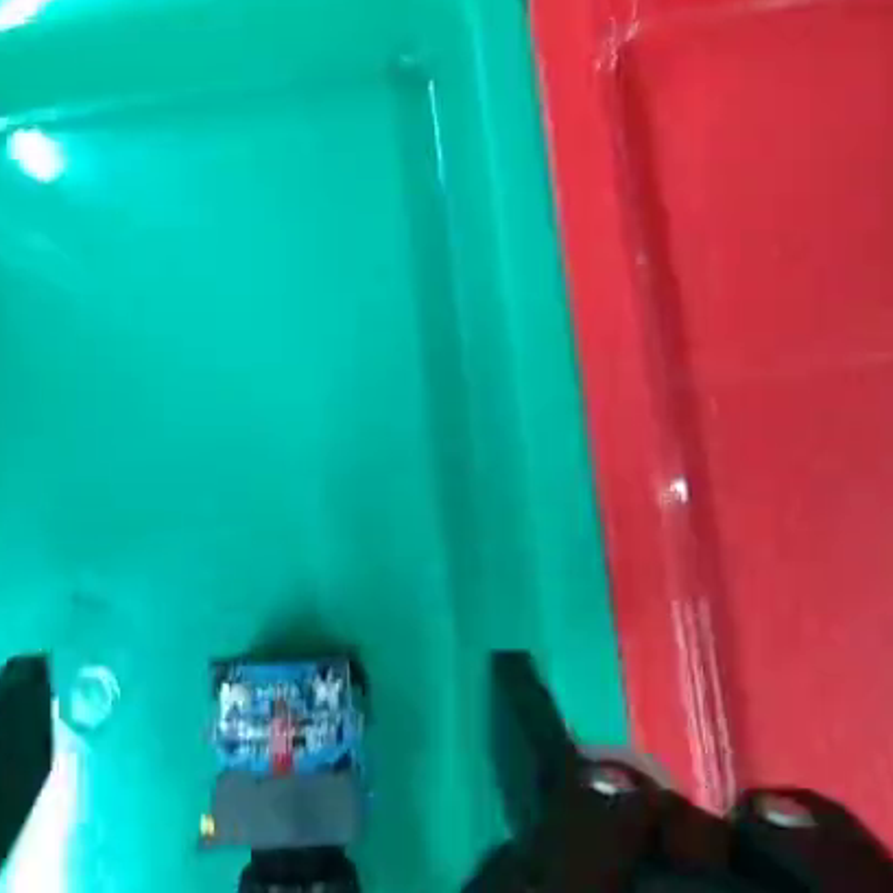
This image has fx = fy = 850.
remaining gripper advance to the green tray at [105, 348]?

0.09 m.

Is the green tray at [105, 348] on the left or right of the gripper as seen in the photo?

Should be left.

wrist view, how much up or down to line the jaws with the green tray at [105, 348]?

About 0.05 m up.

